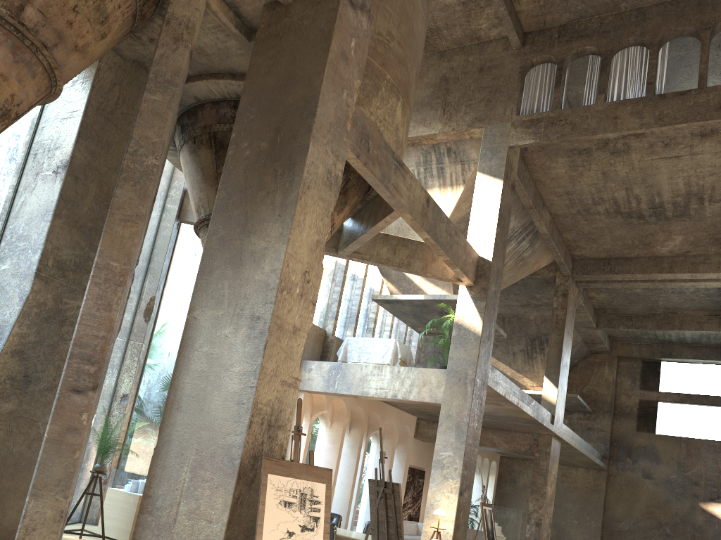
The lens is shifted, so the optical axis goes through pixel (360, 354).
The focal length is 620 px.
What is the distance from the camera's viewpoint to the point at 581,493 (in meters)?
25.8

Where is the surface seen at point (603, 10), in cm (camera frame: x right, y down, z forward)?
(491, -694, 1249)

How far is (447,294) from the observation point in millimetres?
15028

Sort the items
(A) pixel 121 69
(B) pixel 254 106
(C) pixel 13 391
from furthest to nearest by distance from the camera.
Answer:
(A) pixel 121 69 → (C) pixel 13 391 → (B) pixel 254 106

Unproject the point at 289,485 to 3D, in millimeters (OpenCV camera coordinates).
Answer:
(-603, 1125, 5270)

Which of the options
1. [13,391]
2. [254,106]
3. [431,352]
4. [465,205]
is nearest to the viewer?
[254,106]

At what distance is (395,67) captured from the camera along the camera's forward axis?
30.6 feet

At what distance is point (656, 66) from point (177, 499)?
39.0ft

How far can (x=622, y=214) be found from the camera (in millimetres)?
15940

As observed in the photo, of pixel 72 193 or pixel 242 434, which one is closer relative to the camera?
pixel 242 434

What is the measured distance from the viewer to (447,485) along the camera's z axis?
11543mm

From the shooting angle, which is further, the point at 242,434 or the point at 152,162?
the point at 152,162

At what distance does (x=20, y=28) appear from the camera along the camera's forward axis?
559cm

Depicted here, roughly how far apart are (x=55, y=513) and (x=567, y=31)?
42.9 feet

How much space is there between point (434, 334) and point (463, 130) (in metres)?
6.46

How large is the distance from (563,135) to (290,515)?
33.6 feet

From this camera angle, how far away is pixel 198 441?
5.65m

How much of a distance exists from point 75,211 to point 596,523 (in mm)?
23550

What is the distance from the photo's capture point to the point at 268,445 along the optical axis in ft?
18.6

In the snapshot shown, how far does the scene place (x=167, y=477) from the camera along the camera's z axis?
5.71 metres

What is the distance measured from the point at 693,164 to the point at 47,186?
1253 cm

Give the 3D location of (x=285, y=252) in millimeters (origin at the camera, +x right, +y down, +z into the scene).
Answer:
(-697, -945, 5752)

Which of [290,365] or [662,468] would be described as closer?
[290,365]
